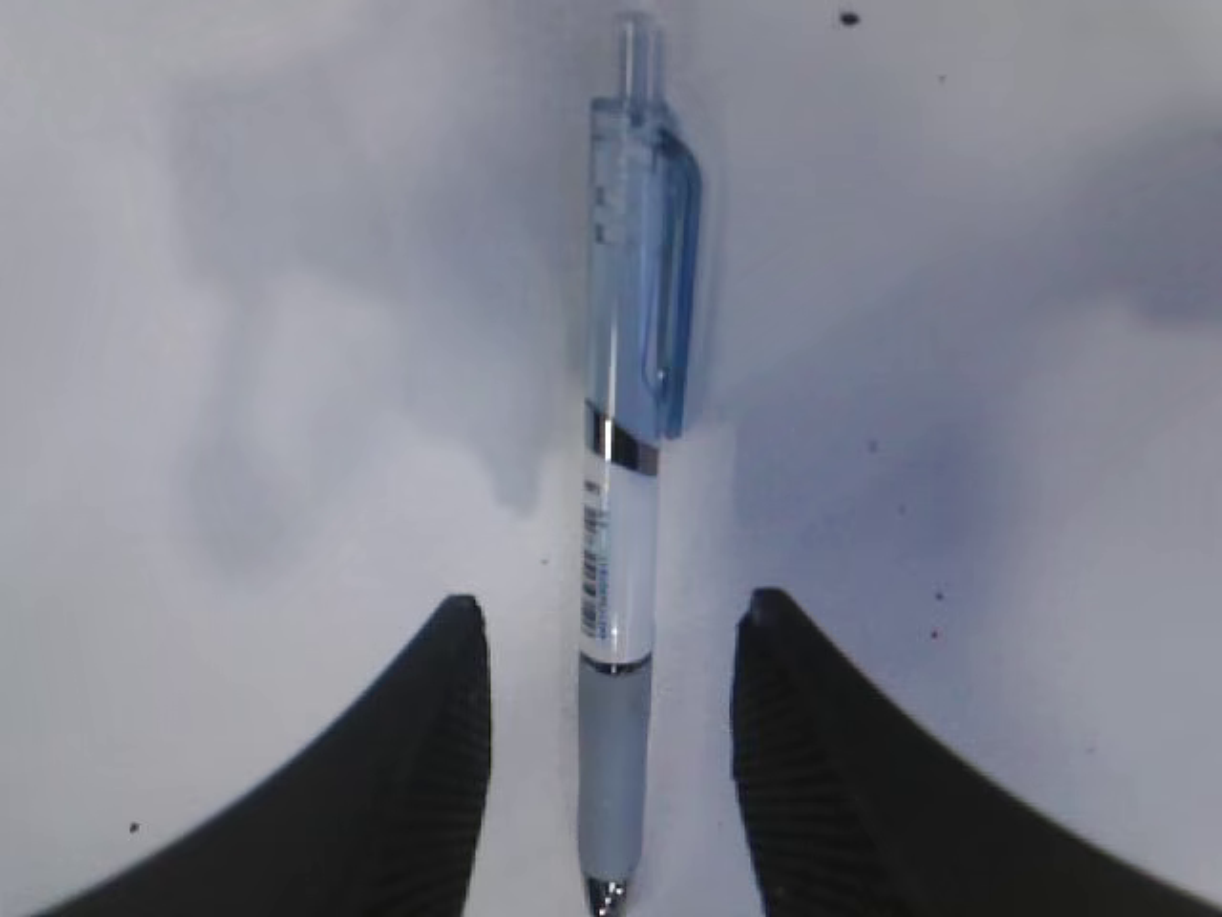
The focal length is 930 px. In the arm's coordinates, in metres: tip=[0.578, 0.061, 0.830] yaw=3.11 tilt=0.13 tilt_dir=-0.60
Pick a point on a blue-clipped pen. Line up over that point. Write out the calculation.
Blue-clipped pen: at (621, 480)
Spot straight below the gripper: (618, 544)
Offset right in the image ~ 0.000 m
Offset up in the image ~ 0.010 m
Image right, in the arm's axes = (cos(yaw), sin(yaw)) = (cos(3.11), sin(3.11)) = (-1.000, 0.032)
Image up, in the arm's axes = (-sin(yaw), cos(yaw)) = (-0.032, -1.000)
Move = offset right * image right + offset up * image up = 0.000 * (-1.000, 0.032) + 0.010 * (-0.032, -1.000) = (0.000, -0.010) m
Target = tip + move = (0.578, 0.061) + (0.000, -0.010) = (0.578, 0.051) m
Length of the move = sqrt(0.000**2 + (-0.010)**2) = 0.010 m
Lined up already (within 0.02 m)? 0.010 < 0.02, so yes
